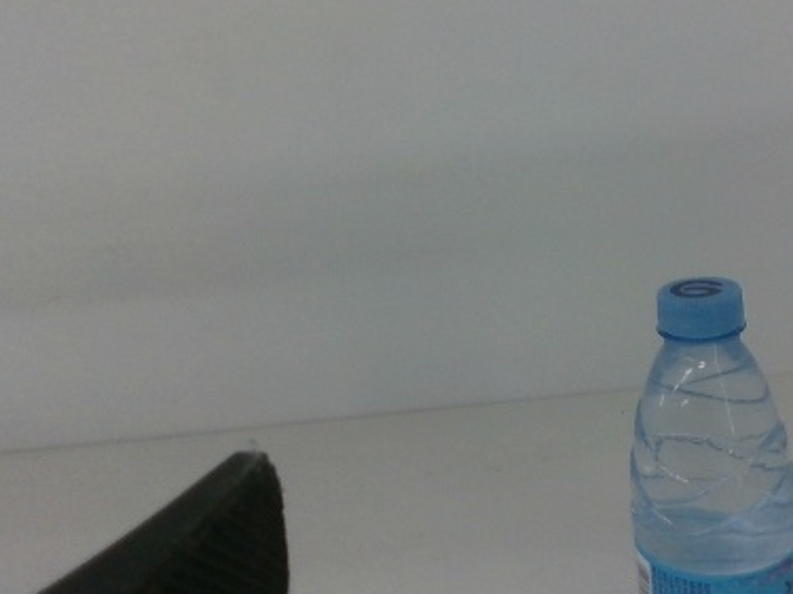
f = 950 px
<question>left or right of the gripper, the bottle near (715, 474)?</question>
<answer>right</answer>
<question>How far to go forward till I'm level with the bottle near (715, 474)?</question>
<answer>around 20.5 centimetres</answer>
